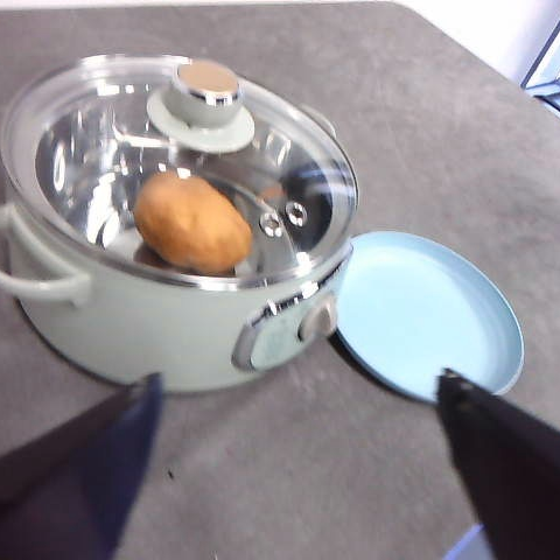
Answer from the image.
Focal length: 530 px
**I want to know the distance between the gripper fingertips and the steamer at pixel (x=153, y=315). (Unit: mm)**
My estimate: 203 mm.

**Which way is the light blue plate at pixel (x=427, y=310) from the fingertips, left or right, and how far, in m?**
Maybe 0.125 m to the right.

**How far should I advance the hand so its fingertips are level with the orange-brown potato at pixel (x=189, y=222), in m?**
0.254 m ahead.

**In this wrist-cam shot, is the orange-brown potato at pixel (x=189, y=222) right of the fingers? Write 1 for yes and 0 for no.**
0

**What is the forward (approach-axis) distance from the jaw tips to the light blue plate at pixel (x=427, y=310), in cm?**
36.8 cm in the pointing direction.

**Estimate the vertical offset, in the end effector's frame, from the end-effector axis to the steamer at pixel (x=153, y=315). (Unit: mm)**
Go 58 mm down.

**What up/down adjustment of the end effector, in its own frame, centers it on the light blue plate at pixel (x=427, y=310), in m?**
It's 0.141 m down in the gripper's frame.

